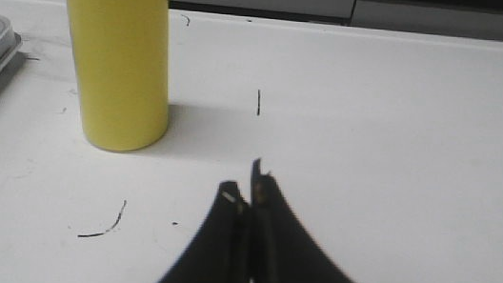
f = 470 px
Could you tell me the side and height adjustment to line the gripper up with the seasoning bottle at (119,22)? left: 7.5cm, up: 1.0cm
What's the along-axis gap between the gripper tips and the seasoning bottle at (119,22)? 17.3cm
